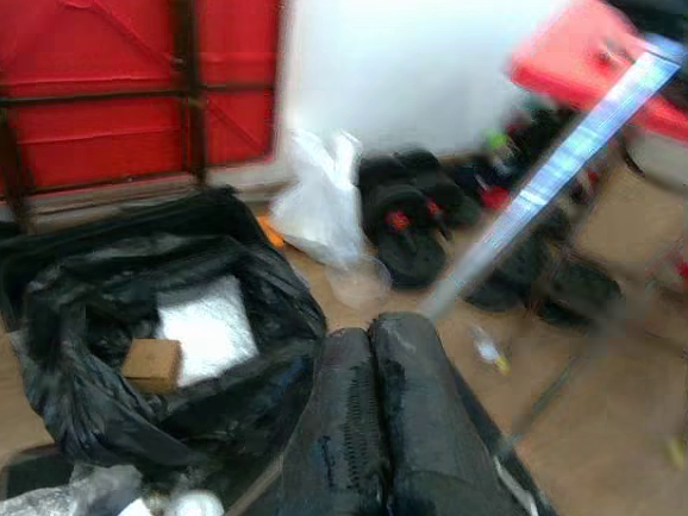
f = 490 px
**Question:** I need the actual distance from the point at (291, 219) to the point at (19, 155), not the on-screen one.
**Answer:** 56.9 centimetres

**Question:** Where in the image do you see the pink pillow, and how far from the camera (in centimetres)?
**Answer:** Not in this picture

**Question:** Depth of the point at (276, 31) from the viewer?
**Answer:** 102.6 centimetres

